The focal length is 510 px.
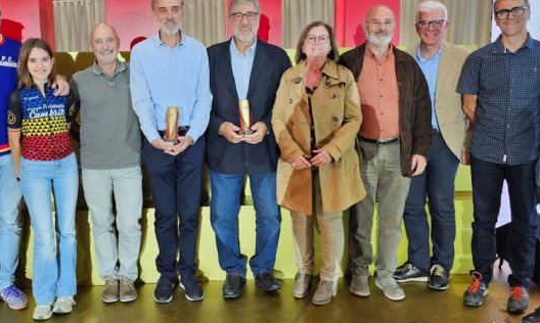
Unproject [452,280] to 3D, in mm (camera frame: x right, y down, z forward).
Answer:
(1231, 804, 3619)

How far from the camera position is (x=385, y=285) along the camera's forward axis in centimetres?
334

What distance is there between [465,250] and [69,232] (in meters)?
2.67

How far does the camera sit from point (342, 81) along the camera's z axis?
9.48 feet

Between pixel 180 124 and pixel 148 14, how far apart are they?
1.30 meters

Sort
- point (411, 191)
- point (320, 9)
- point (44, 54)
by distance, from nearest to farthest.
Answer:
point (44, 54), point (411, 191), point (320, 9)

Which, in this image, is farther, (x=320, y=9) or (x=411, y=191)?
(x=320, y=9)

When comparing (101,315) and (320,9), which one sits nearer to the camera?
(101,315)

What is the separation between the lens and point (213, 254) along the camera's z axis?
3.54 m

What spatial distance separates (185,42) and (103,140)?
752 millimetres

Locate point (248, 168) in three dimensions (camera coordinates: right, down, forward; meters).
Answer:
(-0.13, 0.04, 3.07)

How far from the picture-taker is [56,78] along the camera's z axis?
2.82m

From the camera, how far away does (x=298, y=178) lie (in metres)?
3.00

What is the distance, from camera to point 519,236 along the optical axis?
3.16 m

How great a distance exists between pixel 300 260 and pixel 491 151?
1285 mm

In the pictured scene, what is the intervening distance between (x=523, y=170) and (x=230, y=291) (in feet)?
6.05

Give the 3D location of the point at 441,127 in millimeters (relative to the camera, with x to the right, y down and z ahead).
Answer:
(1020, -208, 3151)

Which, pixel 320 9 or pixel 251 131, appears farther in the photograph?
pixel 320 9

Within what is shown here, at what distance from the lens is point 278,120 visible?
2931 millimetres

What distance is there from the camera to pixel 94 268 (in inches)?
139

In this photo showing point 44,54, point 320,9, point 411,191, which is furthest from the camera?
point 320,9

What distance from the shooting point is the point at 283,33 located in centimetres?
858

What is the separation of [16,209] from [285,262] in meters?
1.79
